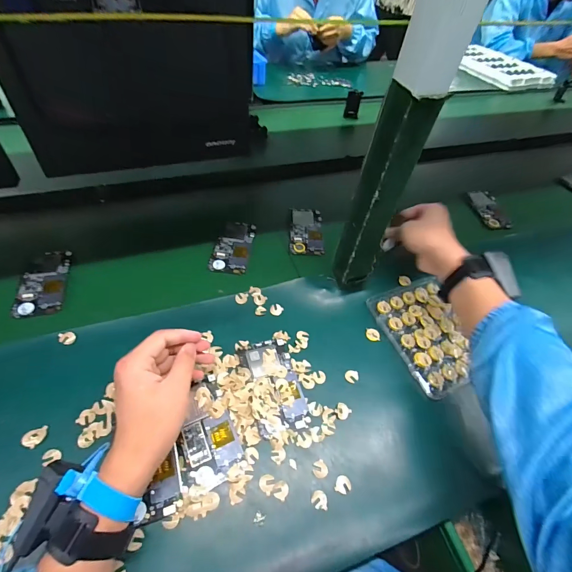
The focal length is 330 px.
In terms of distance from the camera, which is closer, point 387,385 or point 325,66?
point 387,385

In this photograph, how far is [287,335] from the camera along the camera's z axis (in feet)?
1.602

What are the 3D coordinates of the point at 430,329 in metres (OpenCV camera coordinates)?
(0.219, 0.066, 0.501)

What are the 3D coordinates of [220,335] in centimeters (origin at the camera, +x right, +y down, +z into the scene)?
(-9.5, 7.1, 48.0)

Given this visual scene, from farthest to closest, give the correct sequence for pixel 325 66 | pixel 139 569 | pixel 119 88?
pixel 325 66 > pixel 119 88 > pixel 139 569

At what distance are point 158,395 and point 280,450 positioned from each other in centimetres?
16.6

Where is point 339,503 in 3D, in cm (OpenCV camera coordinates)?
(5.9, 24.3, 37.0)

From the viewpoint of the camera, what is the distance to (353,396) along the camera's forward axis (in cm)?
44.7

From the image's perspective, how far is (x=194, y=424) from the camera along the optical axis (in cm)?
39.9

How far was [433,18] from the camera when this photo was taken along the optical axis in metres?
0.268

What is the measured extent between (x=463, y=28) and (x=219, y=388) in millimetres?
444

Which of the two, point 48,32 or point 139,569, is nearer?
point 139,569

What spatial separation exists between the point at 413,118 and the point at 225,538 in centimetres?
46.4

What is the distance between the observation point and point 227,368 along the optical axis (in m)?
0.449

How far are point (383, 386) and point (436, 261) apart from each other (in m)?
0.188

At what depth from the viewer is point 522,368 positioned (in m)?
0.330

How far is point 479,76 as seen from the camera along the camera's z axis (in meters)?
1.249

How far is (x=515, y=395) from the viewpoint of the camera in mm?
323

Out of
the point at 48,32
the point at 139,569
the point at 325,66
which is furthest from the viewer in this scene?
the point at 325,66

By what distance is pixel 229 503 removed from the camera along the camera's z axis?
1.181ft

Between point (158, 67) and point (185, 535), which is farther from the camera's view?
point (158, 67)

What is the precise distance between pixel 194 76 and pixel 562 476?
2.415 ft

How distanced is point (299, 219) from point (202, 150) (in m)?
0.240
